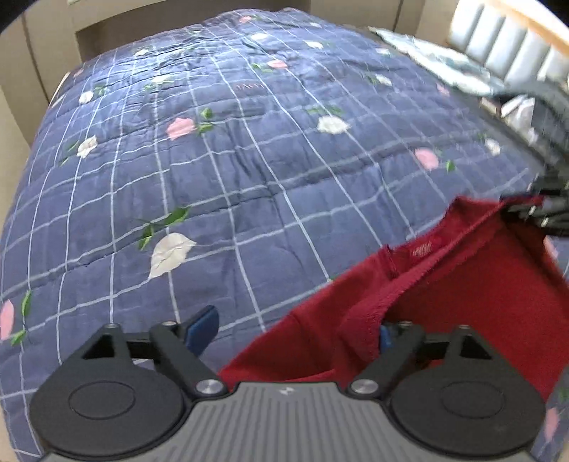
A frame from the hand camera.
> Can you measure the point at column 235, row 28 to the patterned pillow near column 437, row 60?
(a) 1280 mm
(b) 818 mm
b
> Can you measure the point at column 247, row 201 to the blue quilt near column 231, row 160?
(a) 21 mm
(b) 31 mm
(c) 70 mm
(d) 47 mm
c
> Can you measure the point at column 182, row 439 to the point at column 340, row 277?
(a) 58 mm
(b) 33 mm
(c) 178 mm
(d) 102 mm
c
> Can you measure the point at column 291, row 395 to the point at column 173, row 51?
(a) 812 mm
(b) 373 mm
a
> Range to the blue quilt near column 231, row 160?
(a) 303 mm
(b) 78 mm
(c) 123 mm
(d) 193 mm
a
